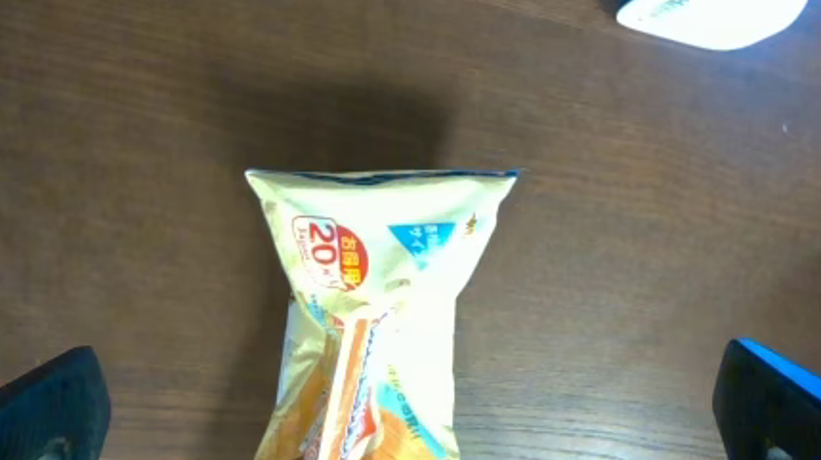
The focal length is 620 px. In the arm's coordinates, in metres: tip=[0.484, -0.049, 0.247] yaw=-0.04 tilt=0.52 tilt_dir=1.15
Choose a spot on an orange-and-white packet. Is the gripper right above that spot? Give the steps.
Orange-and-white packet: at (382, 233)
Spot straight below the gripper: (334, 255)
Error right in the image ≈ 0.019 m
Error up in the image ≈ 0.009 m
Image right, in the arm's axes = (cos(yaw), sin(yaw)) = (cos(-0.04), sin(-0.04)) = (0.999, -0.040)
Image up, in the arm's axes = (-sin(yaw), cos(yaw)) = (0.040, 0.999)
Move = error right × image right + error up × image up = 0.019 × (0.999, -0.040) + 0.009 × (0.040, 0.999) = (0.019, 0.008) m
New position = tip + move = (0.484, -0.049) + (0.019, 0.008) = (0.503, -0.041) m
Distance to move = √(0.019² + 0.008²) = 0.021 m
Lined up (within 0.02 m)? 0.021 ≥ 0.02, so no
